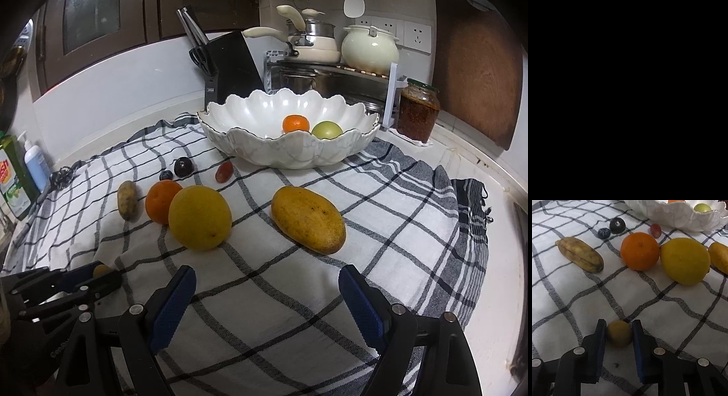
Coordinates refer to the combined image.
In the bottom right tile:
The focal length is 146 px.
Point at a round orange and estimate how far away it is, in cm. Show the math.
Pixel: (639, 251)
Endpoints: (619, 251), (659, 251)
Apparent size = 659 - 619 = 40 px
Real size ≈ 4.7 cm
Depth = focal length × real size / apparent size = 146 × 4.7 / 40 = 17.2 cm
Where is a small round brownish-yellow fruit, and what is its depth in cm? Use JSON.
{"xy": [619, 336], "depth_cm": 11.0}
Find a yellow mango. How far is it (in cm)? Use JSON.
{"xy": [727, 260], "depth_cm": 16.9}
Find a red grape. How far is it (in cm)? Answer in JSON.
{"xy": [655, 229], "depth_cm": 23.1}
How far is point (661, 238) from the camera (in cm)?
23.5
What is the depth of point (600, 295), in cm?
15.7
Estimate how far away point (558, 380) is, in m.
0.050
